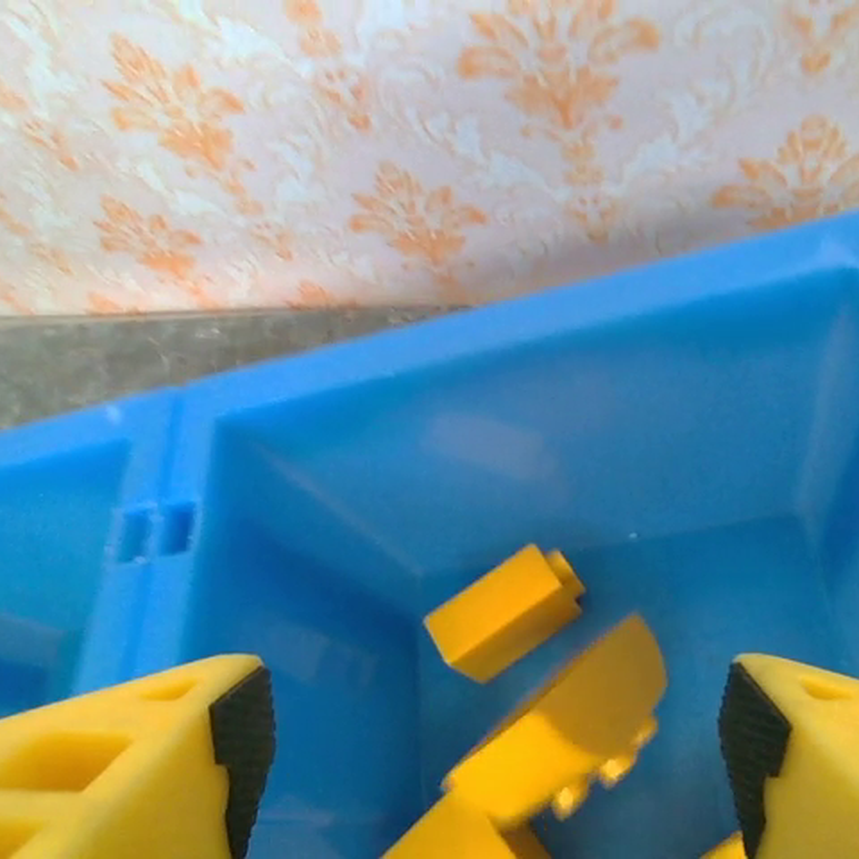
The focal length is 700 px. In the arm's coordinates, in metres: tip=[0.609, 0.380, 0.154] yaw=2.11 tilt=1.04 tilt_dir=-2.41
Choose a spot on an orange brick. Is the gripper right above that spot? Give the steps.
Orange brick: pixel (505, 612)
Going straight down, the gripper lands at: (601, 750)
Offset right in the image ≈ -0.027 m
Offset up in the image ≈ 0.038 m
Image right, in the arm's axes = (cos(yaw), sin(yaw)) = (cos(2.11), sin(2.11)) = (-0.513, 0.858)
Image up, in the arm's axes = (-sin(yaw), cos(yaw)) = (-0.858, -0.513)
Move = offset right × image right + offset up × image up = -0.027 × (-0.513, 0.858) + 0.038 × (-0.858, -0.513) = (-0.019, -0.043) m
Goal = tip + move = (0.609, 0.380) + (-0.019, -0.043) = (0.590, 0.337) m
Distance to move = √((-0.019)² + (-0.043)²) = 0.047 m
Lined up (within 0.02 m)? 0.047 ≥ 0.02, so no
